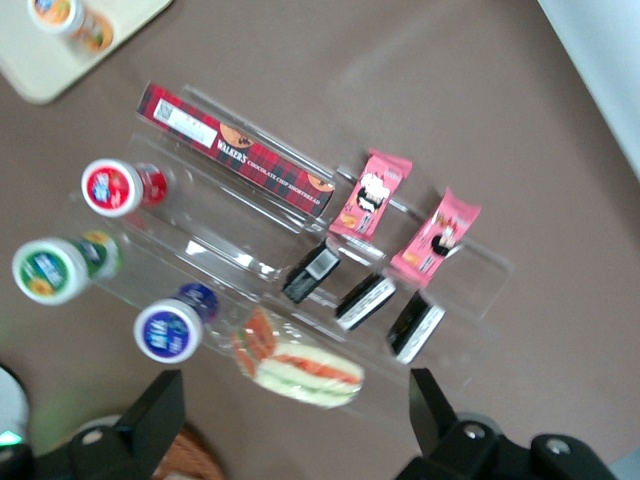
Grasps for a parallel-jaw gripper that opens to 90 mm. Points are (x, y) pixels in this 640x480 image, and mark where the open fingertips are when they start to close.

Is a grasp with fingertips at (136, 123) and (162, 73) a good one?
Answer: No

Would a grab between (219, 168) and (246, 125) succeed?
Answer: Yes

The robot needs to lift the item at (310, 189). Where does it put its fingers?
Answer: [[229, 176], [255, 128]]

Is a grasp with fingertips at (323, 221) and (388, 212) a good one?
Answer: No

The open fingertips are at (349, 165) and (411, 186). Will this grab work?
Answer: Yes

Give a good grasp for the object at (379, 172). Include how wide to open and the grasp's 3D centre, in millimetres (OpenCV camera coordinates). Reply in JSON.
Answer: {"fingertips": [[351, 170], [399, 193]], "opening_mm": 70, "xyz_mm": [68, -78, 510]}

